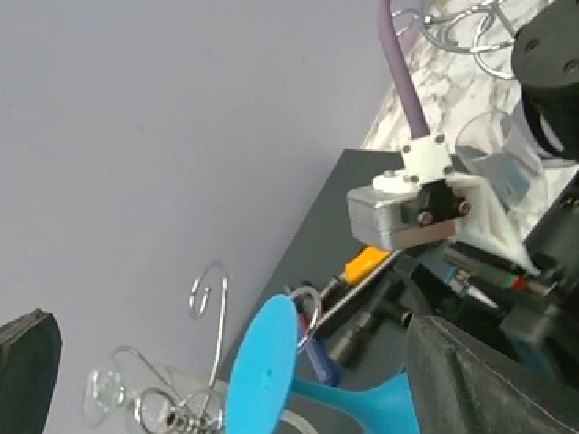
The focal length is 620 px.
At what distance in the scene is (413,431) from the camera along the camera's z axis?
28.3 cm

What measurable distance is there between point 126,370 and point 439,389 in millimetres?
387

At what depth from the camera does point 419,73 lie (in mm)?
1024

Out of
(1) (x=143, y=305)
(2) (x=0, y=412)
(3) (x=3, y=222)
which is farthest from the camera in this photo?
(1) (x=143, y=305)

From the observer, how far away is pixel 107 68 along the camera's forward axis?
75.6 cm

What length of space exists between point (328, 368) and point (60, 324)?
0.330 metres

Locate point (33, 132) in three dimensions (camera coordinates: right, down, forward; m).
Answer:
(-0.296, -0.097, 0.705)

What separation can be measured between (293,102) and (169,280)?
326 mm

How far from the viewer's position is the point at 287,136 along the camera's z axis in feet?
3.068

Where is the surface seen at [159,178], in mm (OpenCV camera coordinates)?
(-171, -50, 809)

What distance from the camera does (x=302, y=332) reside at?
0.773 m

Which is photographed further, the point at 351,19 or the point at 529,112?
the point at 351,19

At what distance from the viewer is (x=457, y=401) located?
11.8cm

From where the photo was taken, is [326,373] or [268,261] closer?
[326,373]

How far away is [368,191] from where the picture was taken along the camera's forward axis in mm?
288

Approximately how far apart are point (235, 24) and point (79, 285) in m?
0.414

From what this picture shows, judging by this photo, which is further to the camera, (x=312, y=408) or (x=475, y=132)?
(x=475, y=132)

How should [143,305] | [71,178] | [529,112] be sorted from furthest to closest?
[143,305]
[71,178]
[529,112]

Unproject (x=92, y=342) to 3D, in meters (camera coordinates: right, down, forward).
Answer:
(-0.251, 0.159, 0.763)

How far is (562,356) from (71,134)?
2.075 feet

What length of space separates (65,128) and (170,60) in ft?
0.556

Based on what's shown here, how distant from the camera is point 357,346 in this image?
2.334 ft

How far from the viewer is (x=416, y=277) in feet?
1.085
